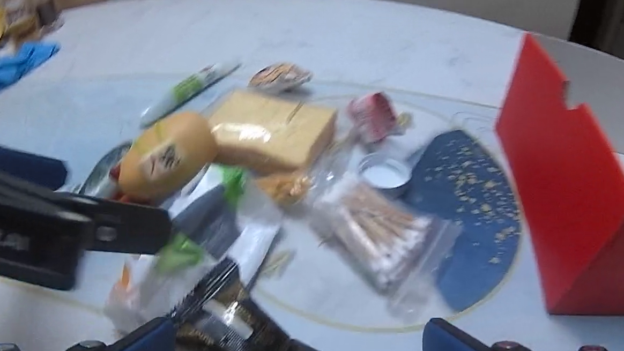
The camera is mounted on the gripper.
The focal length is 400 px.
Q: What's nearer the camera in this picture, the tan gourd or the red-white roll?
A: the tan gourd
Q: Which one is farther, camera-wise: the white bottle cap or the black snack packet?
A: the white bottle cap
